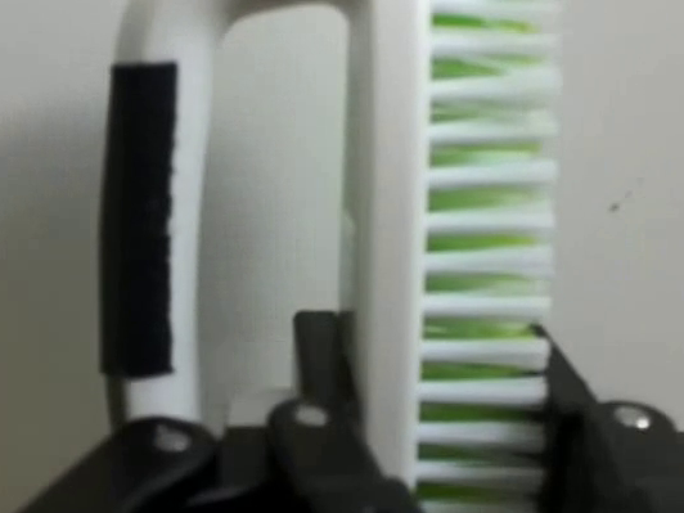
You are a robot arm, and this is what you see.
The estimated depth of the spot at <135, 148> from the camera is 136 millimetres.
From where the picture was taken, the brush at <394, 193> is about 130 millimetres away.
The straight-line distance between the spot at <309, 287> and the brush at <394, 193> is 67 millimetres.
The spot at <529, 43> appears at a camera distance of 137 millimetres.
Between the spot at <667, 250> and the spot at <468, 147>, the one that comes first in depth is the spot at <468, 147>.
Straight-line distance, the spot at <667, 250> to the spot at <135, 148>: 123 millimetres.
Seen from the camera, the spot at <500, 313> lies at a depth of 136 millimetres.
The depth at the spot at <532, 508> is 143 millimetres.
